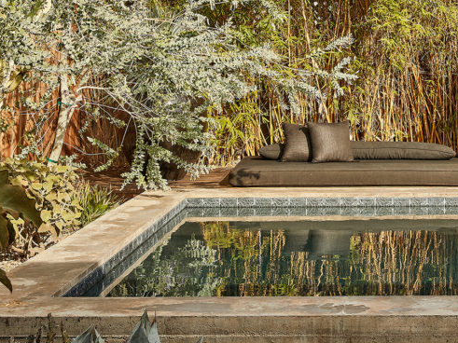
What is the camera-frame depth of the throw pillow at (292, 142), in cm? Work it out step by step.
Edges: (294, 123), (294, 162)
Actual size across the line of sight ≈ 30.3 cm
Size in the image = 162 - 123 = 39 px
Focal length ≈ 780 px
Distance from the camera = focal length · actual size / size in the image = 780 · 30.3 / 39 = 606.0 cm
